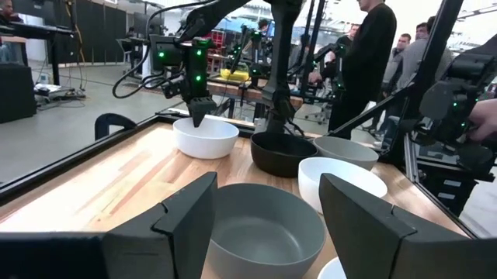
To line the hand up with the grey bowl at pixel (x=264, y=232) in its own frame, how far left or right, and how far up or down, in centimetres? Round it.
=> 1 cm right, 20 cm down.
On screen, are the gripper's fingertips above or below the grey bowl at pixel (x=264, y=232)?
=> Above.
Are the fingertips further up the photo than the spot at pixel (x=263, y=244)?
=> Yes.
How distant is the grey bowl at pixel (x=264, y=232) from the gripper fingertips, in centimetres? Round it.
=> 30 cm.
